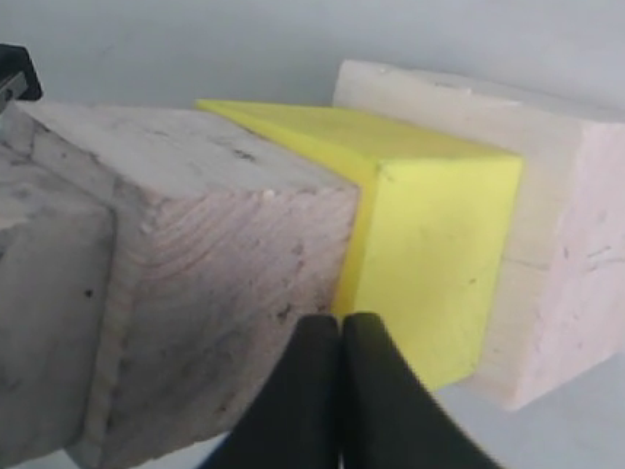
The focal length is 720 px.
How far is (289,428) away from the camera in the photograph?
84 mm

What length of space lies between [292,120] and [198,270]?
0.203 feet

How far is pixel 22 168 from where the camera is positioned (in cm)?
11.7

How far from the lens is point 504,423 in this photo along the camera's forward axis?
282 millimetres

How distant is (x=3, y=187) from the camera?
0.107 metres

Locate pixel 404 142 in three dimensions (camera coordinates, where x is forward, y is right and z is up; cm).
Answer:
(16.7, 2.2, 2.2)

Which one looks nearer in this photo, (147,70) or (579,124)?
(579,124)

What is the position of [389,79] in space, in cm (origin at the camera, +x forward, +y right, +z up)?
(20.7, 2.3, 4.5)

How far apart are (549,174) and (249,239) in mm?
90

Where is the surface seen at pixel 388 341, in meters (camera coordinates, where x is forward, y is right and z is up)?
(0.106, 0.011, -0.016)

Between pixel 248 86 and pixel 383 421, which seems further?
pixel 248 86

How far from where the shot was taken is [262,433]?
0.274 ft

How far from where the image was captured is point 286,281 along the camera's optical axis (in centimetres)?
13.1

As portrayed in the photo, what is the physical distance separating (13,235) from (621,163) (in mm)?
159

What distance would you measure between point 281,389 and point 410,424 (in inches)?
0.69

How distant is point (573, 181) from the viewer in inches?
6.88

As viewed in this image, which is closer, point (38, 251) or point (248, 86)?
point (38, 251)

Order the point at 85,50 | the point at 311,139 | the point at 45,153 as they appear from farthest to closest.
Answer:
1. the point at 85,50
2. the point at 311,139
3. the point at 45,153

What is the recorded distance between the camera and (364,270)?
143 millimetres

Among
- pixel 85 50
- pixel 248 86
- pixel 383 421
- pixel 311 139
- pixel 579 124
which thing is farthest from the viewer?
pixel 85 50

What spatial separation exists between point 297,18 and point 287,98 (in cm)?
3.8

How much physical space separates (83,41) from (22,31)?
0.287 feet

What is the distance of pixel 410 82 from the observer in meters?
0.202
